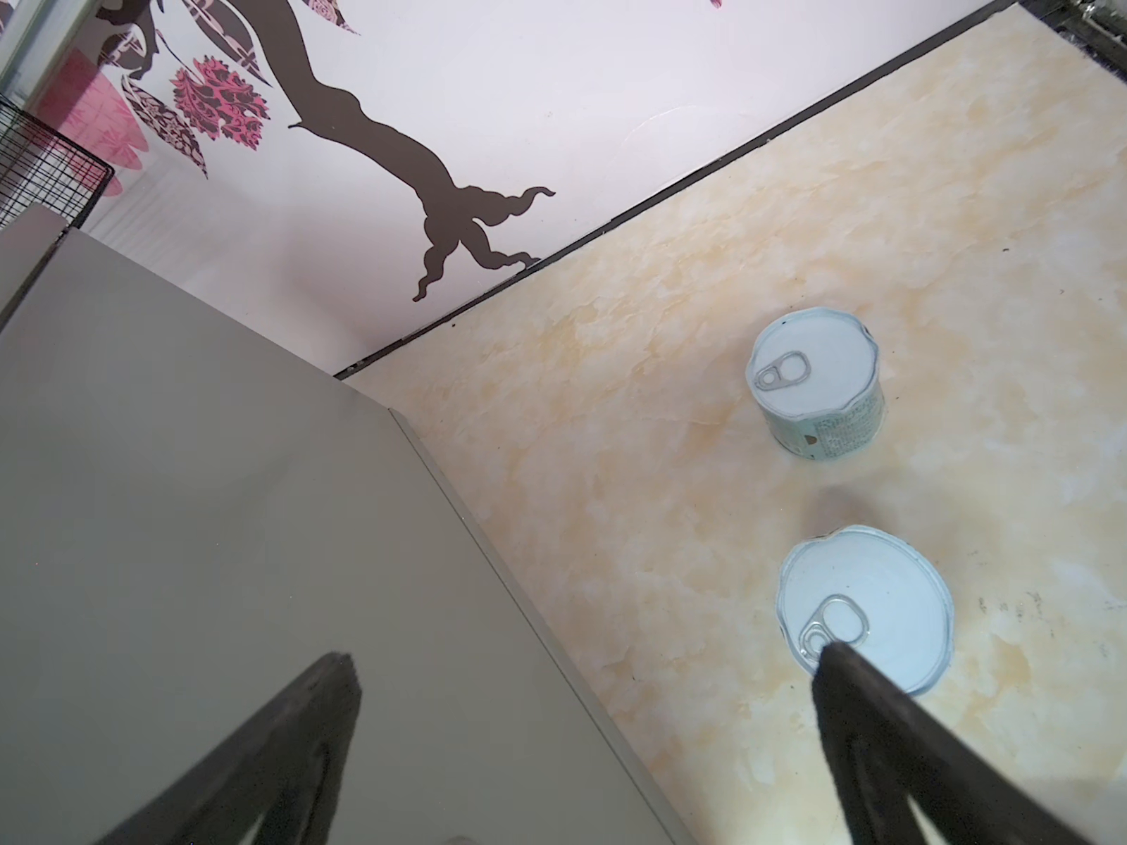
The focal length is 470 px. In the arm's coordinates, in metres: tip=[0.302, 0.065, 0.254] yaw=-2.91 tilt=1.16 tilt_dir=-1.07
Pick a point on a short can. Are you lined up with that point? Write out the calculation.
Short can: at (871, 599)
Spot straight below the gripper: (806, 723)
Offset right in the image ~ 0.051 m
Offset up in the image ~ 0.042 m
Image right, in the arm's axes = (cos(yaw), sin(yaw)) = (cos(-2.91), sin(-2.91)) = (-0.973, -0.230)
Image up, in the arm's axes = (-sin(yaw), cos(yaw)) = (0.230, -0.973)
Move = offset right * image right + offset up * image up = 0.051 * (-0.973, -0.230) + 0.042 * (0.230, -0.973) = (-0.040, -0.053) m
Target = tip + move = (0.302, 0.065) + (-0.040, -0.053) = (0.262, 0.012) m
Distance to move = sqrt((-0.040)**2 + (-0.053)**2) = 0.066 m
Lined up (within 0.02 m)? 0.066 >= 0.02, so no
